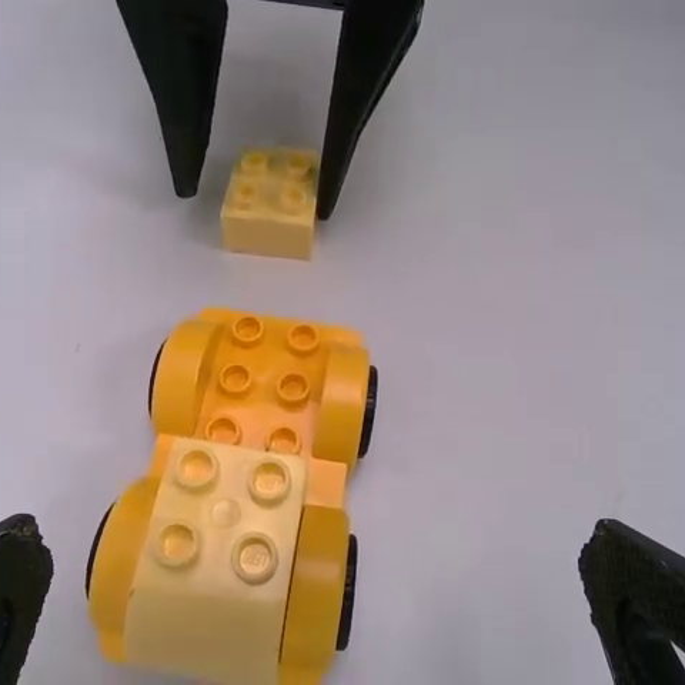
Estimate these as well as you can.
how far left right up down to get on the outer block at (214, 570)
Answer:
Left: 2.0 cm; down: 1.8 cm.
